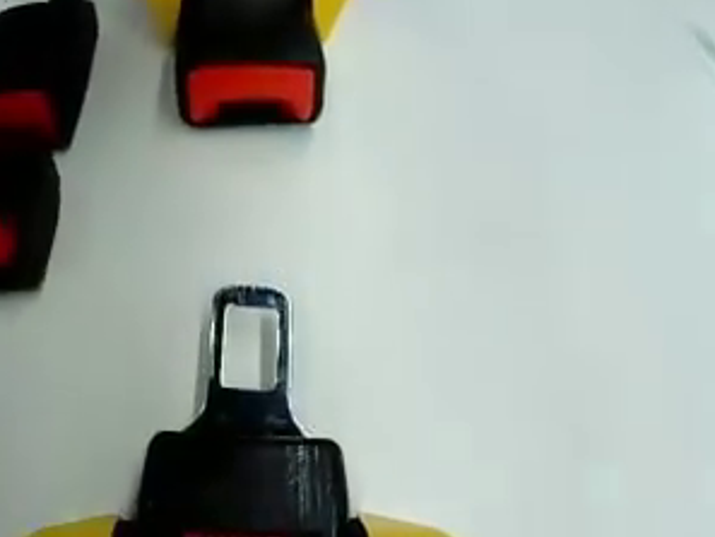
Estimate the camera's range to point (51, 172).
Roughly 0.136m.
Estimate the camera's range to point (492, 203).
Roughly 0.197m.
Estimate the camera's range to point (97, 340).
Roughly 0.134m.
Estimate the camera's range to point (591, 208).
Roughly 0.214m.
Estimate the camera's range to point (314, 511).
Roughly 0.108m.
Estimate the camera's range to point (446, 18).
Roughly 0.261m.
